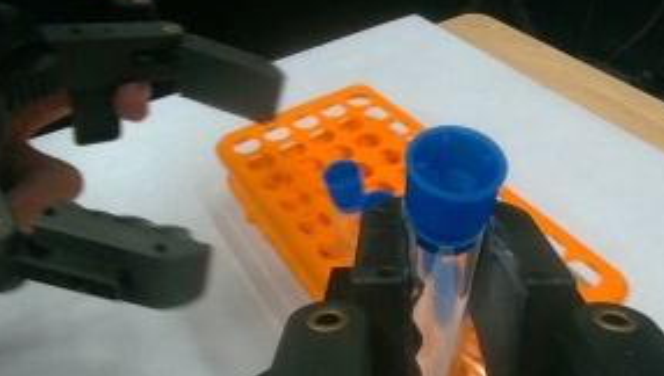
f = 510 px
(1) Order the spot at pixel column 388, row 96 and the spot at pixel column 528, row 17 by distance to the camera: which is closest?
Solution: The spot at pixel column 388, row 96.
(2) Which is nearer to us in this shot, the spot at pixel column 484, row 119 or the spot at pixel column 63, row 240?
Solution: The spot at pixel column 63, row 240.
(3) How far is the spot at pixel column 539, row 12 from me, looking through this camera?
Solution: ~147.9 centimetres.
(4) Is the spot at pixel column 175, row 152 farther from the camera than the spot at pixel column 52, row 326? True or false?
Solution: True.
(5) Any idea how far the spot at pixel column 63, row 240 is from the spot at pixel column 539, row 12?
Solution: ~161.1 centimetres.
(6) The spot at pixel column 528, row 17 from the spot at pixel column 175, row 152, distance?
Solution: ~136.9 centimetres.
